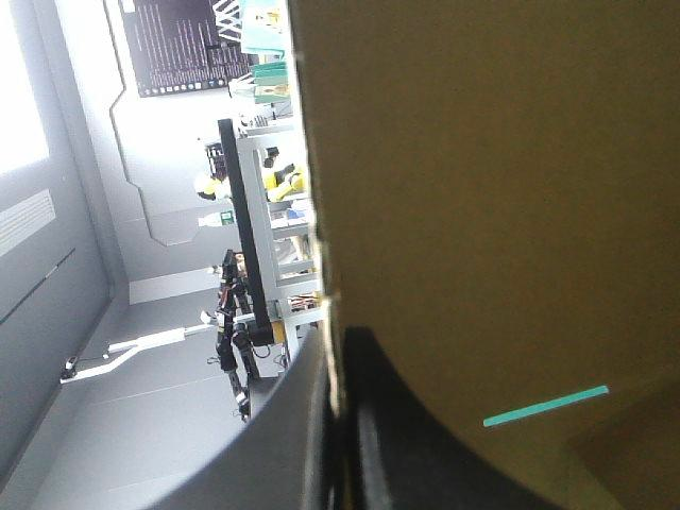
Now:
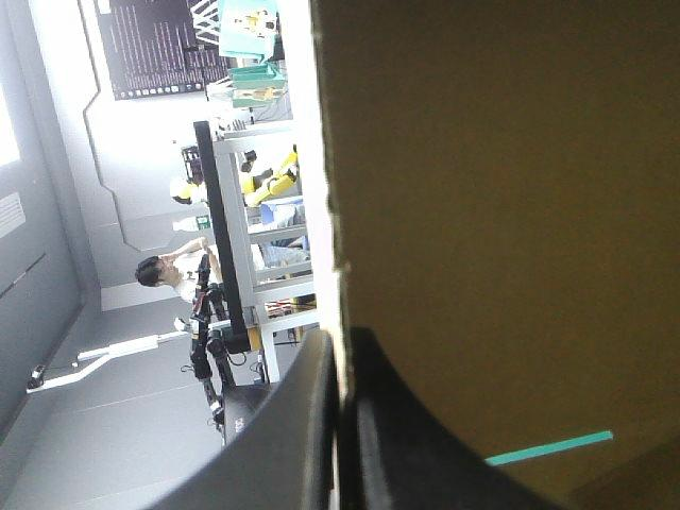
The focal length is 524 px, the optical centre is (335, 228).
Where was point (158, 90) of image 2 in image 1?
[182, 87]
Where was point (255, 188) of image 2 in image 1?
[277, 183]
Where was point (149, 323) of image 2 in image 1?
[176, 316]
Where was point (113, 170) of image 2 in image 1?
[139, 167]
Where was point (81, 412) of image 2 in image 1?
[111, 402]
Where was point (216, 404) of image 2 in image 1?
[241, 395]
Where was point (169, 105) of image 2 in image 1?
[193, 102]
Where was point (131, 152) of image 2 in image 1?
[156, 149]
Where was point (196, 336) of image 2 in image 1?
[221, 329]
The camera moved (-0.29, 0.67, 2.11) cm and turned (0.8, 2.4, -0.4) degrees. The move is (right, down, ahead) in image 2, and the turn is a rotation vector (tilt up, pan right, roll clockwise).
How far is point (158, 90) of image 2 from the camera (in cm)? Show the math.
Match in image 1: (182, 87)
Lens distortion: small
Corrected for the turn = (182, 87) rotated by (-0.8, -2.4, 0.4) degrees = (159, 92)
Parallax in y = 92 - 90 = 2 px, too small to triangulate
Estimated depth ~ 461.8 cm
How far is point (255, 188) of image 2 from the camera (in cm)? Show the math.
Match in image 1: (277, 183)
Lens distortion: small
Corrected for the turn = (277, 183) rotated by (-0.8, -2.4, 0.4) degrees = (255, 190)
Parallax in y = 190 - 188 = 2 px, too small to triangulate
Estimated depth ~ 334.4 cm
